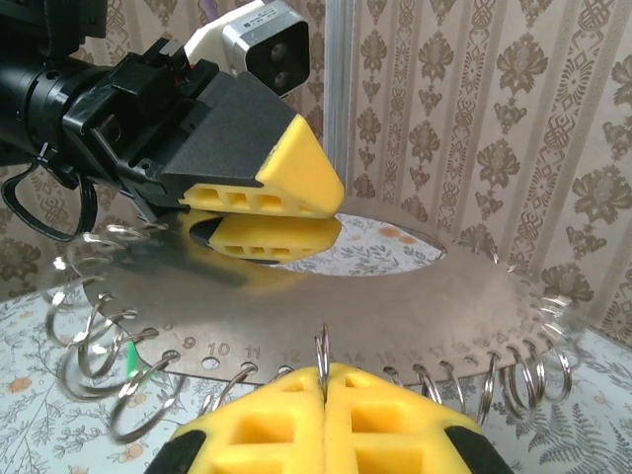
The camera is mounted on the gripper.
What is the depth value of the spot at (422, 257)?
25.1 inches.

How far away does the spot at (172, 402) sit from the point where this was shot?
15.1 inches.

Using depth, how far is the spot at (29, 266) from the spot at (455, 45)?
29.2 inches.

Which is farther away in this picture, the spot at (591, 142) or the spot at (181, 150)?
The spot at (591, 142).

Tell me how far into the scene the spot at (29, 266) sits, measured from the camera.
23.6 inches.

